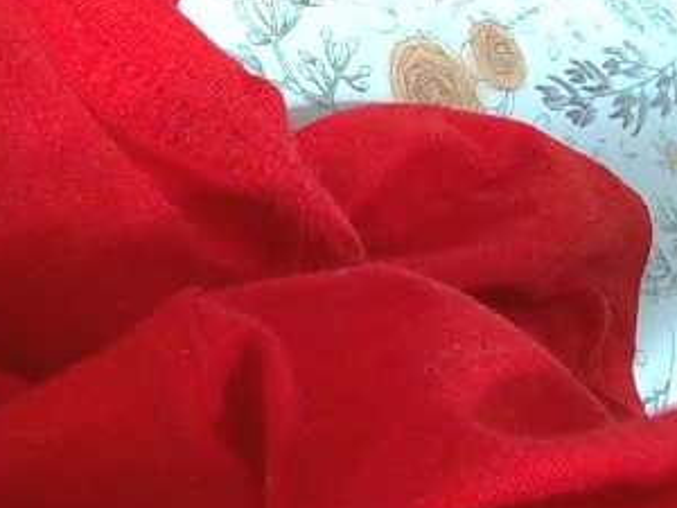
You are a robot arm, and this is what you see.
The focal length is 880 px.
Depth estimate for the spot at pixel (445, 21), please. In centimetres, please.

approximately 29.6 cm

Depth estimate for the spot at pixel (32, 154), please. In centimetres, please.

approximately 13.9 cm

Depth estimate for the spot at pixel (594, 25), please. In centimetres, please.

approximately 35.8 cm

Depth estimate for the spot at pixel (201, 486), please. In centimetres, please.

approximately 10.5 cm

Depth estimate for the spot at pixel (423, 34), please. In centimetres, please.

approximately 28.6 cm

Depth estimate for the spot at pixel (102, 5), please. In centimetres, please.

approximately 15.8 cm

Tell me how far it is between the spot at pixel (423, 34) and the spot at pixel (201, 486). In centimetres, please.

approximately 21.0 cm

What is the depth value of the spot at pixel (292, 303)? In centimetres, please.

approximately 11.7 cm

